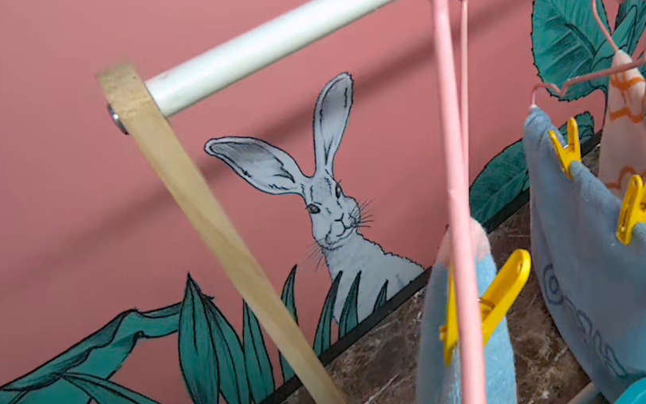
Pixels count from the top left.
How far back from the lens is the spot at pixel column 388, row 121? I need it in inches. ~25.1 in
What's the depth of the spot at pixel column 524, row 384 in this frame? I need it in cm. ~53.9 cm
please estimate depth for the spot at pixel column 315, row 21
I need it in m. ~0.230 m
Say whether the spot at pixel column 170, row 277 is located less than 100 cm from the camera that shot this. Yes
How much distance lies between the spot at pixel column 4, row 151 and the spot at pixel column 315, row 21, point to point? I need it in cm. ~35.5 cm
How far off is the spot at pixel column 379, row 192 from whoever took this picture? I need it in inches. ~26.3 in
